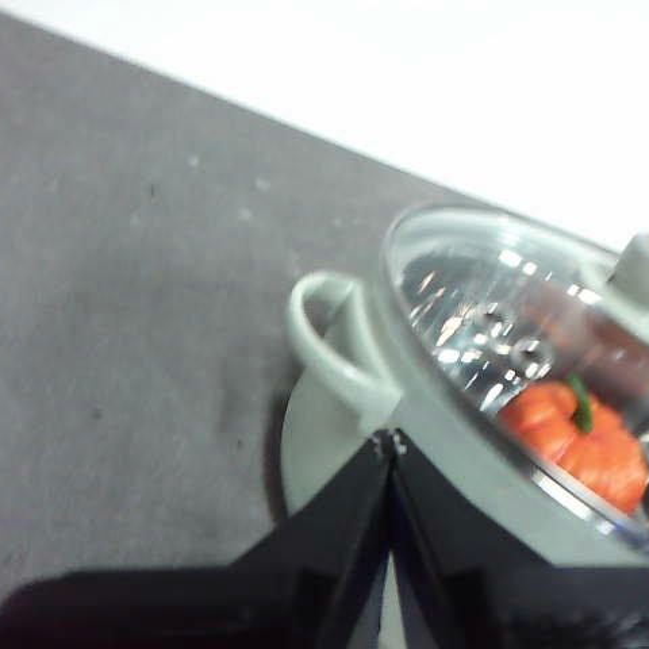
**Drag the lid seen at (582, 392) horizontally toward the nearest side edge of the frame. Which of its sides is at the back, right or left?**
left

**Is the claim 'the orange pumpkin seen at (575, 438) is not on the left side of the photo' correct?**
yes

